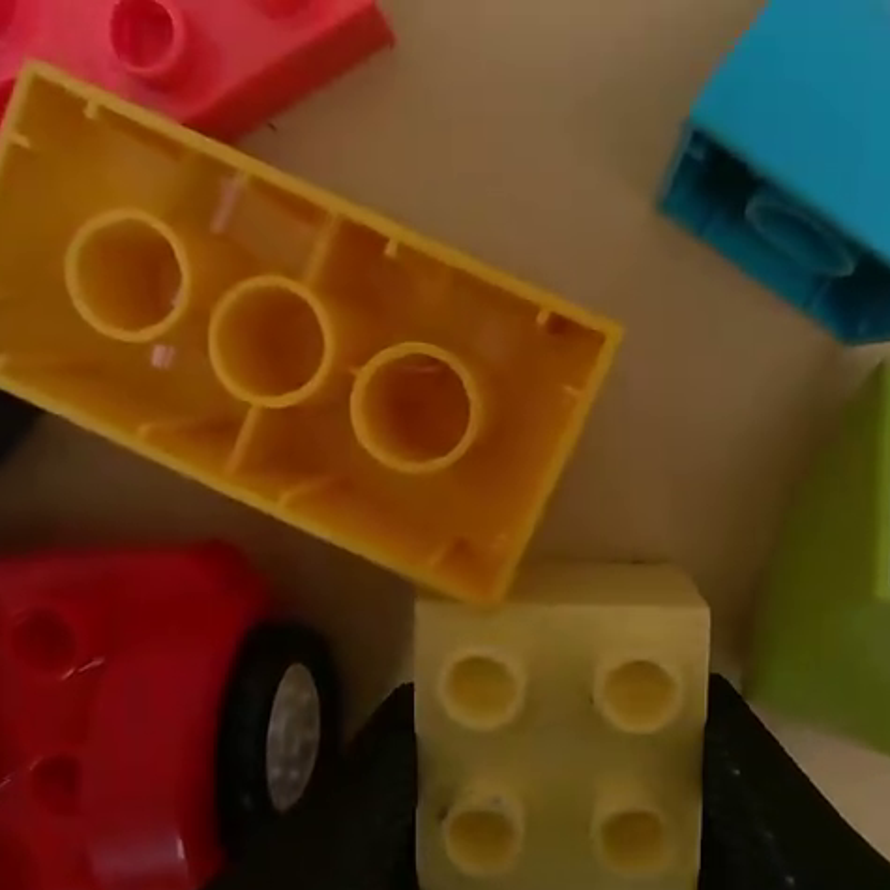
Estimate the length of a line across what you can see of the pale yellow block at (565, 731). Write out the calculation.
Physical span ≈ 3.1 cm
Opposite edges: (416, 731), (701, 731)
Span in pixels = 701 - 416 = 285 px
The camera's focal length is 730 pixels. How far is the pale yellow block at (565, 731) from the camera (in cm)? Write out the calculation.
Distance from the camera = focal length × physical span / span in pixels = 730 × 3.1 / 285 = 7.9 cm
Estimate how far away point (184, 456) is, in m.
0.07
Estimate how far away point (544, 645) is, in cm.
7.8
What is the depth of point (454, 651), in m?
0.08
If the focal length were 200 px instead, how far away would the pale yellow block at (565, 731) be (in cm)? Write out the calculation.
Distance from the camera = focal length × physical span / span in pixels = 200 × 3.1 / 285 = 2.2 cm
